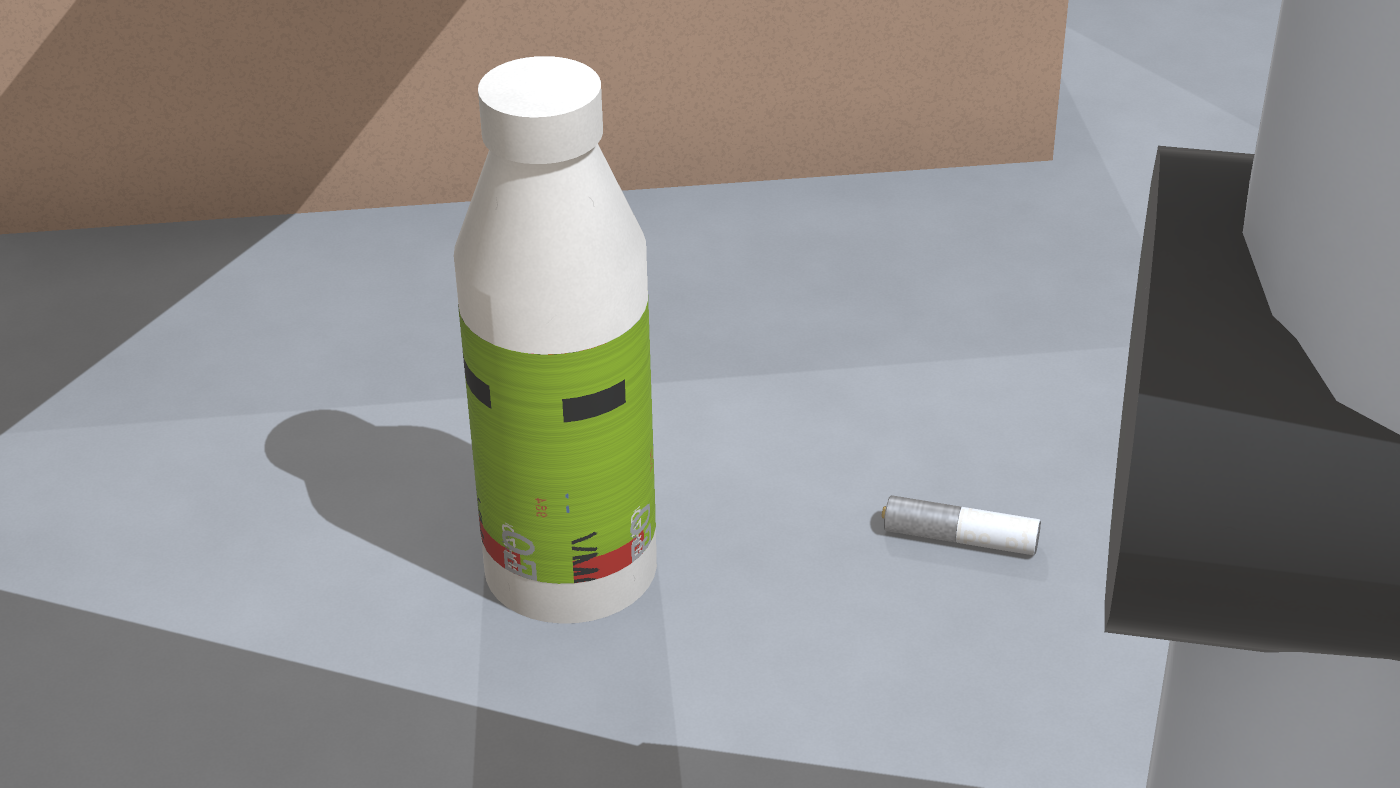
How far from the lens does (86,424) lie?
26.96 inches

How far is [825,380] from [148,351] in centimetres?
22.0

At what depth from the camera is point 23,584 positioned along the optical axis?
2.055 feet

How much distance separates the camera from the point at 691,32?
75.4 cm

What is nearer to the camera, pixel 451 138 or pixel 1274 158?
pixel 1274 158

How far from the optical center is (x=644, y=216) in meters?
0.78

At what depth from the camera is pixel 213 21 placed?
731 millimetres

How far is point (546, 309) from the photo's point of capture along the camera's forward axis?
21.48 inches

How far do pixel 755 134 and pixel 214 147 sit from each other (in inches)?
7.45

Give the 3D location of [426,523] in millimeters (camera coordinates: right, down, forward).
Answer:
(-80, 38, 645)

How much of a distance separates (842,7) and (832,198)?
0.07 metres

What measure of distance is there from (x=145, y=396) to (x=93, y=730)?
14.6cm

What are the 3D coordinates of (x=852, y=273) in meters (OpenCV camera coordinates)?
(0.052, -0.041, 0.745)

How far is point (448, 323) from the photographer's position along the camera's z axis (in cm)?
72.5

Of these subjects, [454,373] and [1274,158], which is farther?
[454,373]

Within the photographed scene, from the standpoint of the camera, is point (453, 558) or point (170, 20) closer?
point (453, 558)

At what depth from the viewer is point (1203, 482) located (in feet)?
1.10
